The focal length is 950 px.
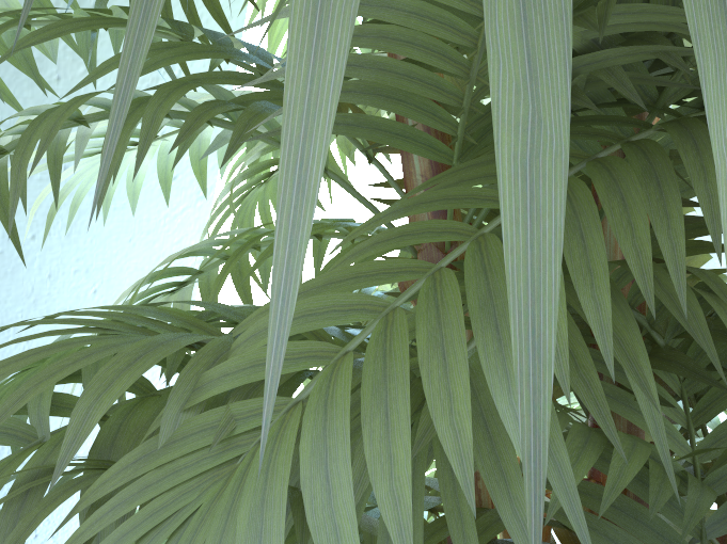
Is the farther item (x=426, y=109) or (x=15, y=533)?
(x=426, y=109)

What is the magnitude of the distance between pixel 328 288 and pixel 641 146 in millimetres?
142

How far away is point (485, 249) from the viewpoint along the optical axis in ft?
1.11

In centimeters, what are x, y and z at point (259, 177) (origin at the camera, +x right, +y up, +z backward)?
(-8, 7, -71)

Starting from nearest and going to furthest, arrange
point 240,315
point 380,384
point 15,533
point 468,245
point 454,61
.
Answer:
point 380,384
point 15,533
point 468,245
point 454,61
point 240,315

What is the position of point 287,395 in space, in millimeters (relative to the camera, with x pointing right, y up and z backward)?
(-34, -55, -423)

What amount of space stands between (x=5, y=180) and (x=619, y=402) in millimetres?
341

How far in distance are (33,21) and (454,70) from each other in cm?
27

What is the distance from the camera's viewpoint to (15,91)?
1233mm

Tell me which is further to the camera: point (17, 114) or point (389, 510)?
point (17, 114)

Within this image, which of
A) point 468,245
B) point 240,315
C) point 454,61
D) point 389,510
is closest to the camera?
point 389,510

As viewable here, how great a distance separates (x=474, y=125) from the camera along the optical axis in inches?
16.4

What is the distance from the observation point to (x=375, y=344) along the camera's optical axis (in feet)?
1.02

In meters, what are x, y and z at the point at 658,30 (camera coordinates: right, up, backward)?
(0.11, 0.09, -0.37)

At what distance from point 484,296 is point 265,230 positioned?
0.27 meters

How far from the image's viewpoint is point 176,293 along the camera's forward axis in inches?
24.9

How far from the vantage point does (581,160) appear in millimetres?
386

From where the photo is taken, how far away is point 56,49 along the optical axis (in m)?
0.62

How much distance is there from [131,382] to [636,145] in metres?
0.22

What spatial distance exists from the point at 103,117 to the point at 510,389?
26cm

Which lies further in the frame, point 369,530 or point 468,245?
point 369,530

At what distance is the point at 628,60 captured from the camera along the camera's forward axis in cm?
39

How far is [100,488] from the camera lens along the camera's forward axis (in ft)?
1.04
